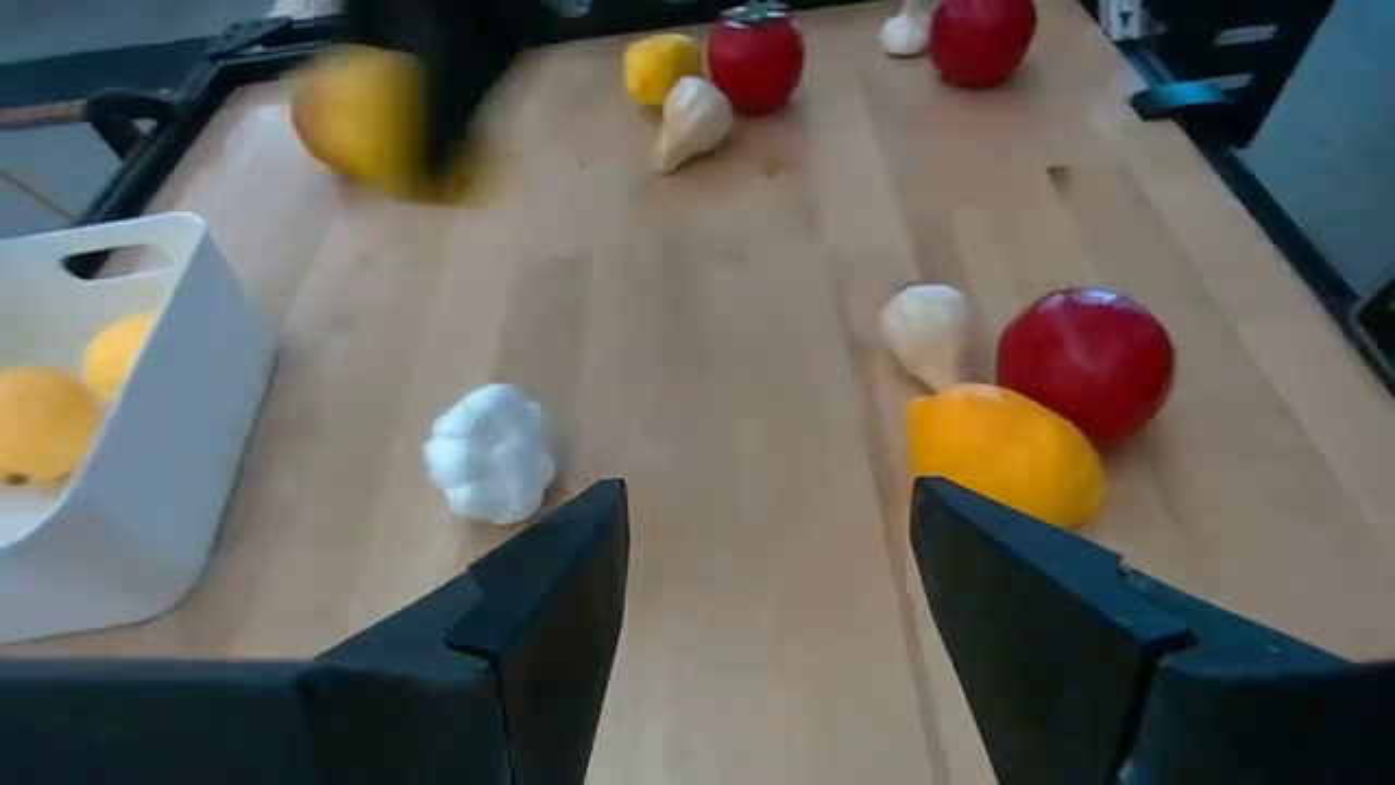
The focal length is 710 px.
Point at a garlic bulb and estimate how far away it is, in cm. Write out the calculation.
Position in the image: (694, 129)
Opposite edges: (653, 158), (719, 92)
Size in the image = √((719 - 653)² + (158 - 92)²) = 93 px
Real size ≈ 6.0 cm
Distance = focal length · real size / size in the image = 710 · 6.0 / 93 = 45.8 cm
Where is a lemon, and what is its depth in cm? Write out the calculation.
Position in the image: (51, 411)
Opposite edges: (51, 369), (51, 480)
Size in the image = 480 - 369 = 111 px
Real size ≈ 5.7 cm
Distance = focal length · real size / size in the image = 710 · 5.7 / 111 = 36.5 cm
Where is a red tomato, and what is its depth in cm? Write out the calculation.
Position in the image: (753, 44)
Opposite edges: (709, 57), (803, 57)
Size in the image = 803 - 709 = 94 px
Real size ≈ 6.3 cm
Distance = focal length · real size / size in the image = 710 · 6.3 / 94 = 47.6 cm
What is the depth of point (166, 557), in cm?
30.1
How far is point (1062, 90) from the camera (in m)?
0.478
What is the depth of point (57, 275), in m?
0.375
